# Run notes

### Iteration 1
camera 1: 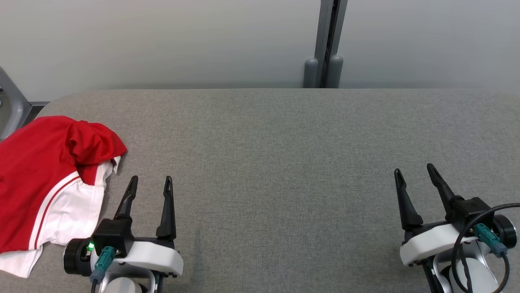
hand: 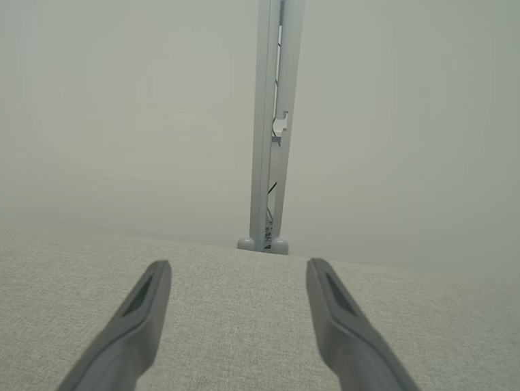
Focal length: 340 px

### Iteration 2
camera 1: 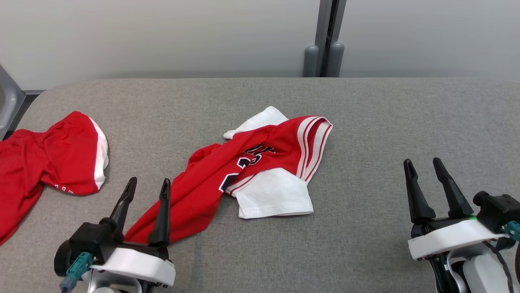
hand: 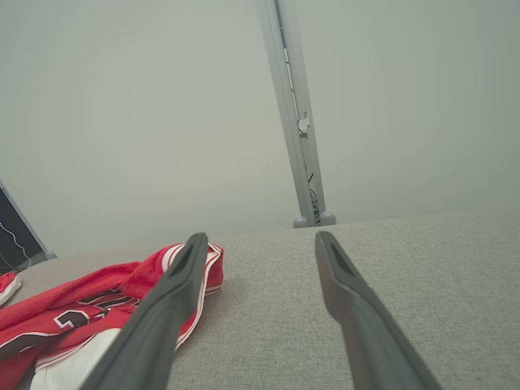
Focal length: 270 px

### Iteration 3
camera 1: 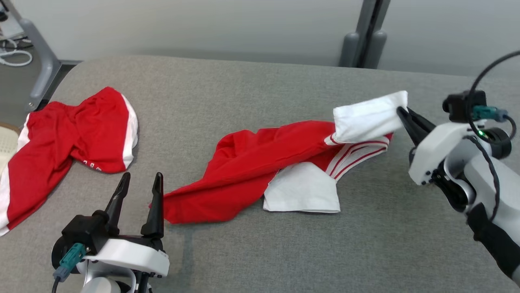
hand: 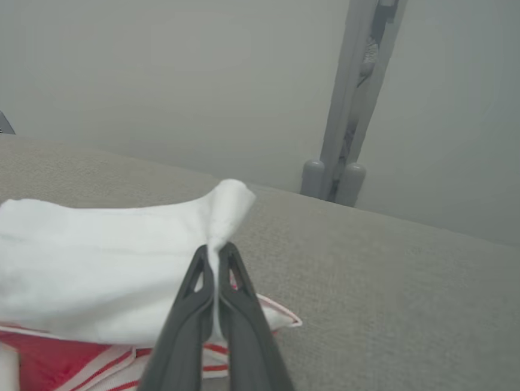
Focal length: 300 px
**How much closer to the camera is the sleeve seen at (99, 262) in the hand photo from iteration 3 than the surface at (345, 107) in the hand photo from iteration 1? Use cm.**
52.7

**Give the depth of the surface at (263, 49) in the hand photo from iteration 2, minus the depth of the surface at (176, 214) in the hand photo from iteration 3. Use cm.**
46.9

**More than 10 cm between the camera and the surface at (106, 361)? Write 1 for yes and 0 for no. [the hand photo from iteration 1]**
0

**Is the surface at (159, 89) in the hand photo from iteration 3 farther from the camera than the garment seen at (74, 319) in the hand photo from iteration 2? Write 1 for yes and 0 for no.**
1

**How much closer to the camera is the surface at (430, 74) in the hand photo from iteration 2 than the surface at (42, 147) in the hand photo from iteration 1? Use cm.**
15.7

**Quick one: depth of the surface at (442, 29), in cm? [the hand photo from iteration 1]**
57.6

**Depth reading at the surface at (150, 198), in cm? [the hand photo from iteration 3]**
31.3

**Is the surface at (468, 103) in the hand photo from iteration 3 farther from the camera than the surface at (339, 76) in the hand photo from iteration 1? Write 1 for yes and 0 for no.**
0

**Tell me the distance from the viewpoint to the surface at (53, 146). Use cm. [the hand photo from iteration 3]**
41.6

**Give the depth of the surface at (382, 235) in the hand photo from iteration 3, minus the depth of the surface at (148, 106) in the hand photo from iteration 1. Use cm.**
-35.7

